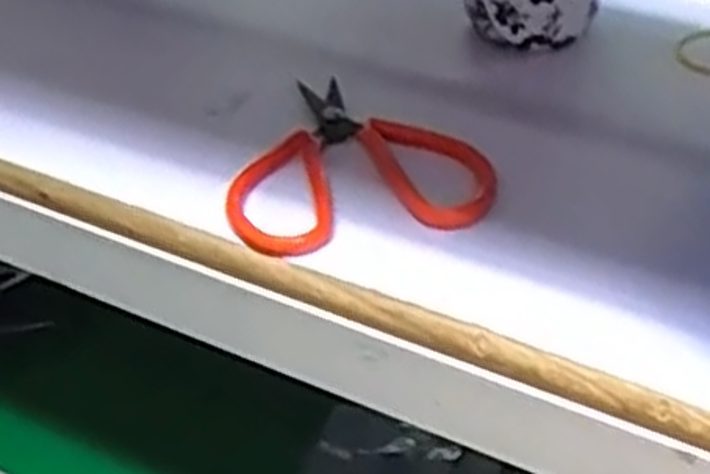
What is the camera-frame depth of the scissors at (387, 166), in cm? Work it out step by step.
Edges: (227, 188), (498, 186)
True size across the line of sight ~ 11.0 cm
Size in the image = sqrt((498 - 227)**2 + (188 - 186)**2) = 271 px
Focal length ~ 1120 px
Distance = focal length * true size / size in the image = 1120 * 11.0 / 271 = 45.5 cm
